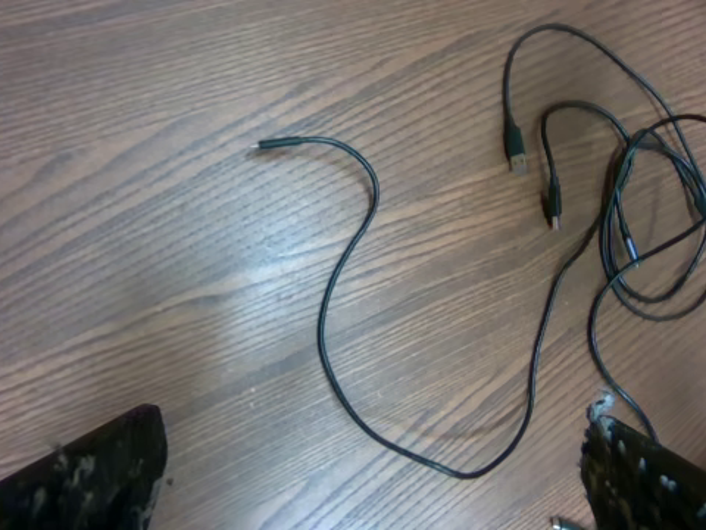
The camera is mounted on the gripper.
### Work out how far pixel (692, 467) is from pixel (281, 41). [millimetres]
roughly 391 mm

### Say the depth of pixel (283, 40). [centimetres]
roughly 38.2 cm

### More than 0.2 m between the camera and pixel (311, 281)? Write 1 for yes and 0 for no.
1

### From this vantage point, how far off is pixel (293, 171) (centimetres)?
roughly 37.6 cm

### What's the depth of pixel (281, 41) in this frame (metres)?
roughly 0.382 m

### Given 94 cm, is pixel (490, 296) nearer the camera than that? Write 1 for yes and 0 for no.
1

